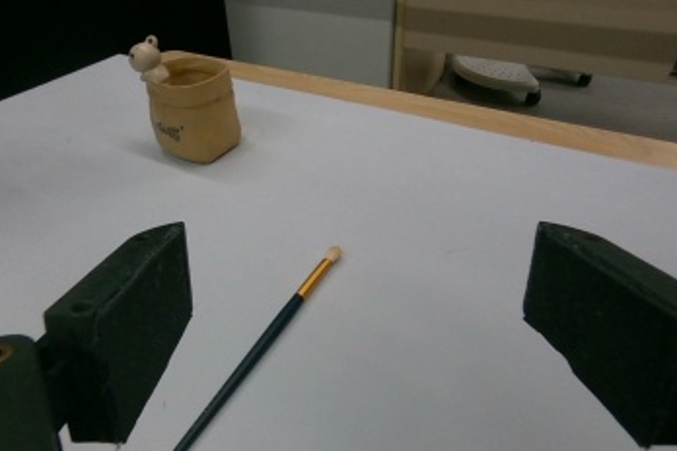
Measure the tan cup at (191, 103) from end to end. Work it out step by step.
Real span ≈ 10.3 cm
Edge pixels: (183, 57), (203, 162)
Apparent span = √((203 - 183)² + (162 - 57)²) = 107 px
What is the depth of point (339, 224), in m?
0.32
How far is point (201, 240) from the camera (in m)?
0.31
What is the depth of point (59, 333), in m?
0.06
